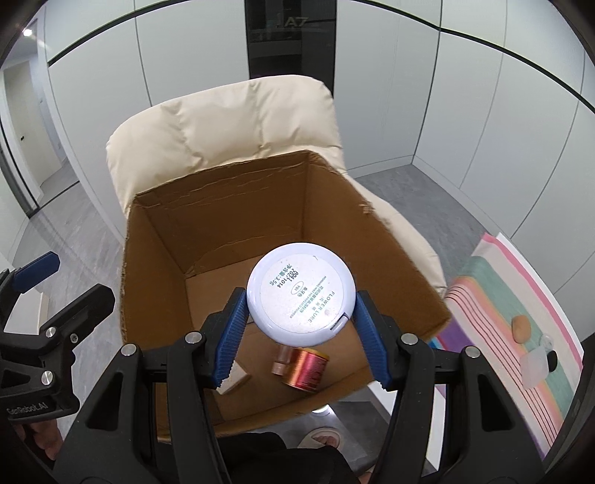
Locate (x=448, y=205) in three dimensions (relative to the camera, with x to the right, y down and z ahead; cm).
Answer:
(93.6, -17.7, 120.0)

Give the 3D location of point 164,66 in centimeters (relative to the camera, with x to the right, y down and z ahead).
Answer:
(-45.4, -56.7, 52.0)

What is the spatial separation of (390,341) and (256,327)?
328 millimetres

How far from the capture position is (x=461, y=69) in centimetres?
78.5

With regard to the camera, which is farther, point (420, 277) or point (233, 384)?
point (233, 384)

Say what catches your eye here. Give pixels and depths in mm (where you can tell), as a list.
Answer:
- small white block (234, 379)
- striped mat (521, 319)
- round white compact (299, 290): 112 mm
- cream armchair (231, 126): 428 mm
- red-gold can (306, 366): 282 mm
- small brown bottle (282, 359): 319 mm

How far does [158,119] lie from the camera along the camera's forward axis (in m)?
0.355

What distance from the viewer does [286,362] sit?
0.309 metres

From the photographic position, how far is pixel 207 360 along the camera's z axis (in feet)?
0.221

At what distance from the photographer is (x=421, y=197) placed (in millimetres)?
1248

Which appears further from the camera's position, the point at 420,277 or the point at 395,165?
the point at 395,165

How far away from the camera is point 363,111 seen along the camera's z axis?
102.4 cm

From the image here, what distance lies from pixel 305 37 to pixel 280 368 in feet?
3.377

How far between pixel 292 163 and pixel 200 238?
204mm

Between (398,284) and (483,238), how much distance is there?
0.445m

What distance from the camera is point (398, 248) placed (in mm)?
217

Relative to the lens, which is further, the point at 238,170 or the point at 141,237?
the point at 238,170

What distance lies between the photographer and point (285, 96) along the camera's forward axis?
432 millimetres
